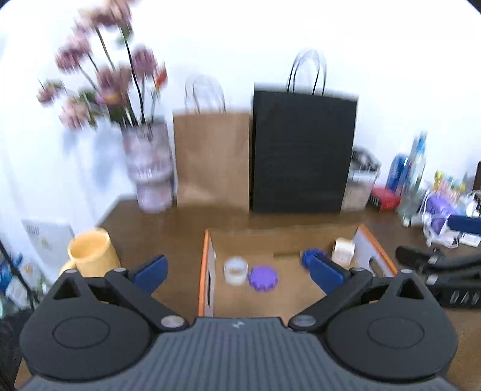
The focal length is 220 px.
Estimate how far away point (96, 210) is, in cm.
74.2
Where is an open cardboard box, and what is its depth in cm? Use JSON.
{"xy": [207, 265], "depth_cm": 35.7}
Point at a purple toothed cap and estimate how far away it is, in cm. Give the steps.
Location: (263, 278)
Edges: (248, 278), (278, 278)
Size in the image = 278 - 248 = 30 px
Actual size ≈ 5.4 cm
Distance from the camera = focal length · actual size / size in the image = 220 · 5.4 / 30 = 39.6 cm
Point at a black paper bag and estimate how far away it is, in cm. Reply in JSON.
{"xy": [302, 153], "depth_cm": 52.8}
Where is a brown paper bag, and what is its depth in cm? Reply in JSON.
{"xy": [212, 159], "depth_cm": 58.2}
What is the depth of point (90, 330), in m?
0.046
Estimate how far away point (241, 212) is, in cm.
61.4
